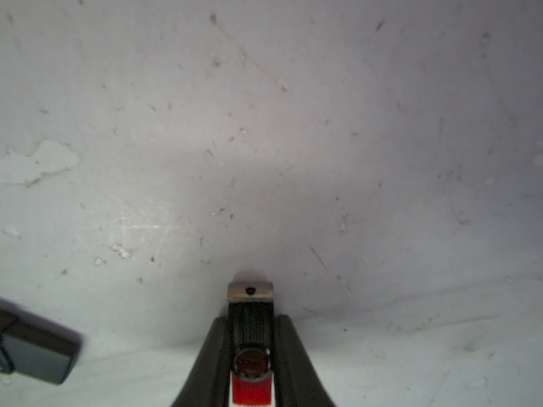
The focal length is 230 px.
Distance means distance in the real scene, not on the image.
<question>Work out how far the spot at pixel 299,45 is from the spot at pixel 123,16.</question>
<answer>5.3 centimetres</answer>
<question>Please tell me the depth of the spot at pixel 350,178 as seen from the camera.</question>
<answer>8.5 centimetres</answer>
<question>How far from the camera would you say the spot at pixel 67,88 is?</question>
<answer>6.5 centimetres</answer>
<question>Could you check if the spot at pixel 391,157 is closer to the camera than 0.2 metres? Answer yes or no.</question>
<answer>Yes</answer>
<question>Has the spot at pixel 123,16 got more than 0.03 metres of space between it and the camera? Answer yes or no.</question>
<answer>Yes</answer>
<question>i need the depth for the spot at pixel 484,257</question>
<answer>10.2 centimetres</answer>
